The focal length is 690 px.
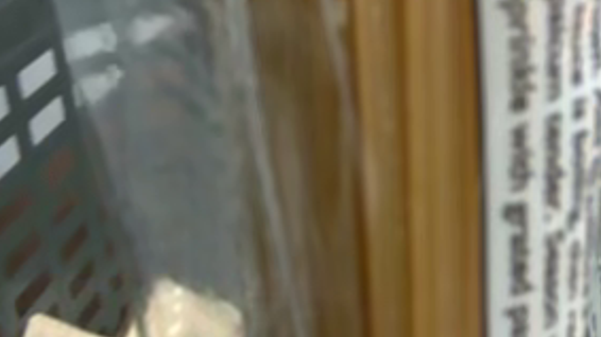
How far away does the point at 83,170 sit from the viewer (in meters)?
0.367

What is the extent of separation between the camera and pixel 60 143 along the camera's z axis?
344 millimetres

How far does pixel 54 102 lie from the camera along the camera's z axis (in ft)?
1.085

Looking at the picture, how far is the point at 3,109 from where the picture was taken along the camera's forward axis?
11.56 inches

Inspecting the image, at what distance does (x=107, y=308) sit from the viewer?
407 millimetres
